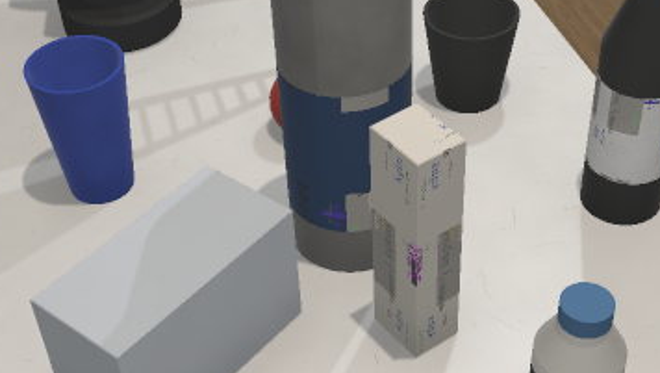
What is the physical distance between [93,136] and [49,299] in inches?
7.36

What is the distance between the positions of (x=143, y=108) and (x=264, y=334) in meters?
0.289

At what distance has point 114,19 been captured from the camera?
1014 millimetres

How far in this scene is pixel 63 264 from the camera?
0.839 m

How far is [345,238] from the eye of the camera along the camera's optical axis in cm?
79.8

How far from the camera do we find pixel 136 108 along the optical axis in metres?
0.975

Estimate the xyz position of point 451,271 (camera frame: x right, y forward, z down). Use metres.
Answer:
(0.077, 0.727, 0.054)

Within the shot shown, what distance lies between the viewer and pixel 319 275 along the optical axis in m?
0.819

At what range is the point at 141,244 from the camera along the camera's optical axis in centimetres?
71.2

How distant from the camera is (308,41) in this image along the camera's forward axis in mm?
696

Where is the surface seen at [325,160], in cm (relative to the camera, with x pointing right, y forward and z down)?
(-0.3, 75.4, -1.7)

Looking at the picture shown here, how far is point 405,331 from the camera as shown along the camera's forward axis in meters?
0.753
